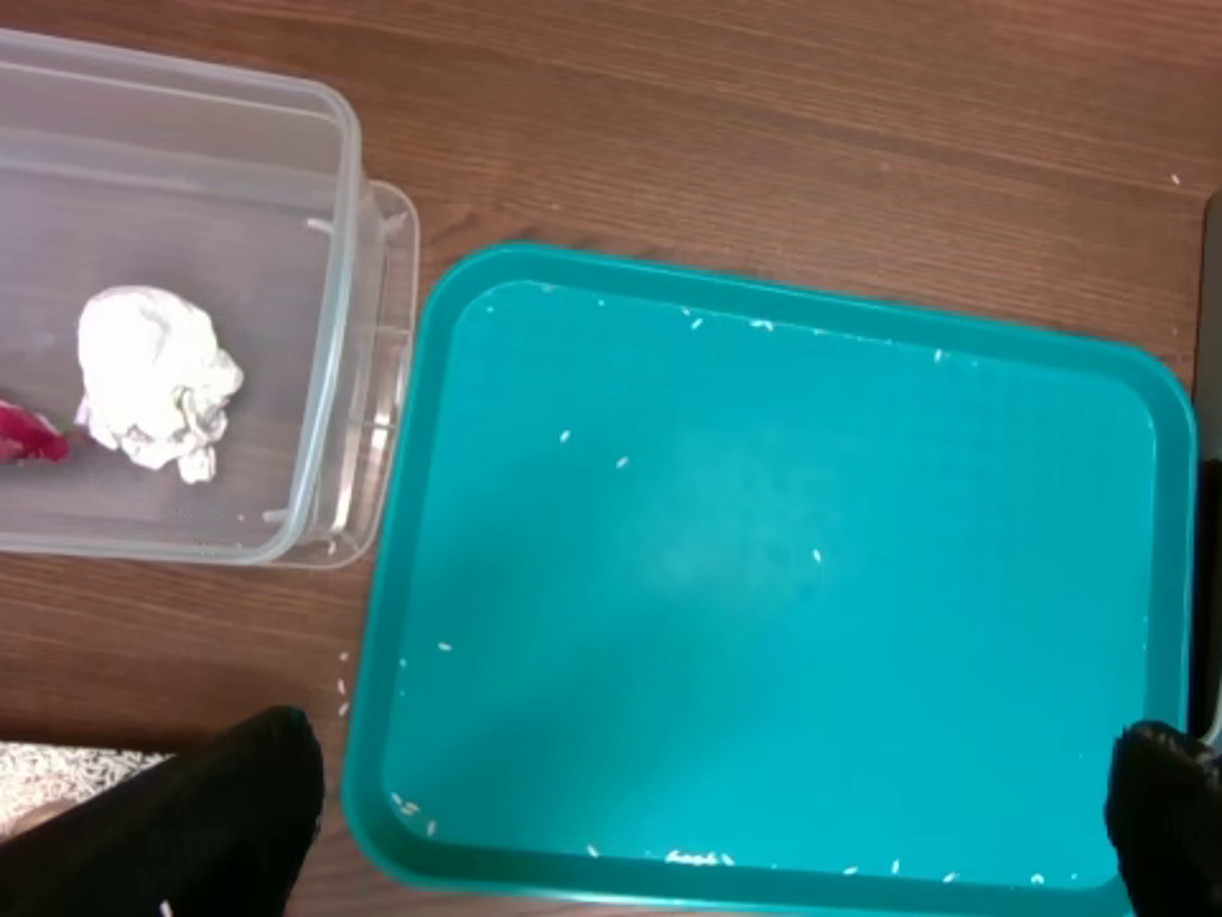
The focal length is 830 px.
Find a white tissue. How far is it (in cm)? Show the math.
Location: (164, 378)
Endpoints: (128, 456), (177, 296)
Size in the image = sqrt((177 - 128)**2 + (456 - 296)**2) = 167 px
Physical size ~ 7.4 cm
Depth = focal length * physical size / size in the image = 830 * 7.4 / 167 = 36.8 cm
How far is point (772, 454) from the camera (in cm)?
42.4
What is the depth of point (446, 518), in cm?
39.7
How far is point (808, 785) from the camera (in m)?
0.41
